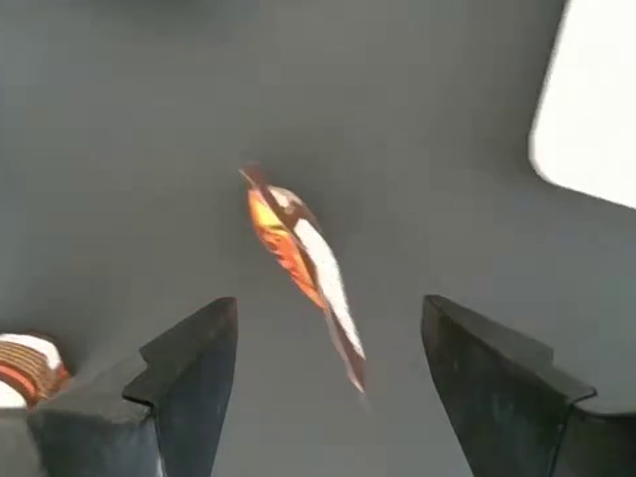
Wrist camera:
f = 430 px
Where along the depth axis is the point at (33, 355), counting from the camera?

~0.229 m.

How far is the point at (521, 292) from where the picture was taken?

~0.267 m.

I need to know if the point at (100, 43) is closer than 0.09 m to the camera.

Nope.

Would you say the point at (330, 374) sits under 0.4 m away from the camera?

Yep.

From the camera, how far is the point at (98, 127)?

~0.219 m.

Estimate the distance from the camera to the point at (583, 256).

~0.268 m.

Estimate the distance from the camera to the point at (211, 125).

~0.226 m.

